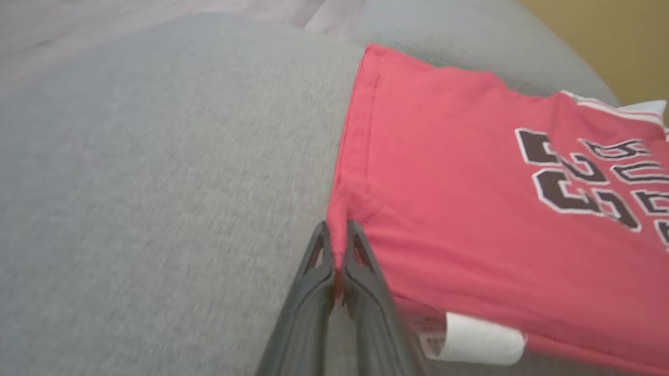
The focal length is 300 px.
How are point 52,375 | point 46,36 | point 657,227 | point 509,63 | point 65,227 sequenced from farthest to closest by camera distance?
point 46,36
point 509,63
point 657,227
point 65,227
point 52,375

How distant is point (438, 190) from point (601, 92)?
0.62 m

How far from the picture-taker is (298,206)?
0.16 meters

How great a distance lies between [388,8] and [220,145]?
57.7cm

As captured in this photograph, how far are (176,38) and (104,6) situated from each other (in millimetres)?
1254

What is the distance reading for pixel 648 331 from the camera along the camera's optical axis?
13.0 cm

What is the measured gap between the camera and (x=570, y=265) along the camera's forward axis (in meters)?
0.16

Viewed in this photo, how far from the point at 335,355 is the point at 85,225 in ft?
0.42

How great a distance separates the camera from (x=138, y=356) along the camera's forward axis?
10.6 cm

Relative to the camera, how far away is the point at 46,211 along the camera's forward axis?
0.14 m

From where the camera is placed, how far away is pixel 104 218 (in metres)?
0.14

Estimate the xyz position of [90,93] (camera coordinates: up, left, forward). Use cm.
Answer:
(6.6, 17.0, 20.4)

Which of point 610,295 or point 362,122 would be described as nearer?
point 610,295

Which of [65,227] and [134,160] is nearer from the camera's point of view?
[65,227]

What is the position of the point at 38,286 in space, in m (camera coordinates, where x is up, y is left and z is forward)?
(-0.040, 0.122, 0.115)

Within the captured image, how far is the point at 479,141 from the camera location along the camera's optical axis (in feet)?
0.76

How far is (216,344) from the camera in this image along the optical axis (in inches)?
4.44

